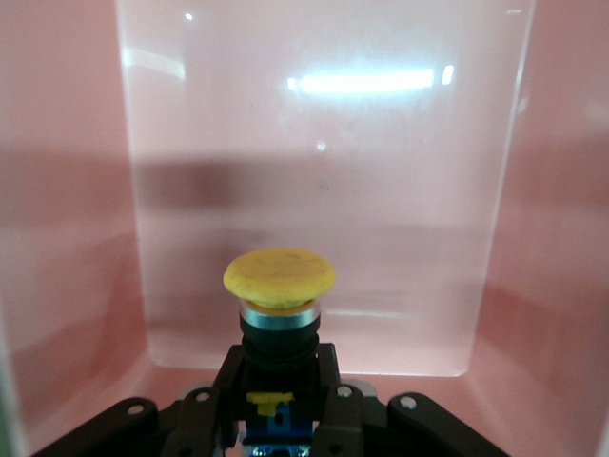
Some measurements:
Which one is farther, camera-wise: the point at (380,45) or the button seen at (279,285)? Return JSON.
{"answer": "point at (380,45)"}
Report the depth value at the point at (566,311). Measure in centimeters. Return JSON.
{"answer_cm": 16.8}
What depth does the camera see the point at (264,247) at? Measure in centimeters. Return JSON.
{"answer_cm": 22.7}
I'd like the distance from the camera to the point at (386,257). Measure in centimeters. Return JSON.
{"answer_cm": 22.8}
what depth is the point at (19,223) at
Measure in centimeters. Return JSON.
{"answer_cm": 14.2}
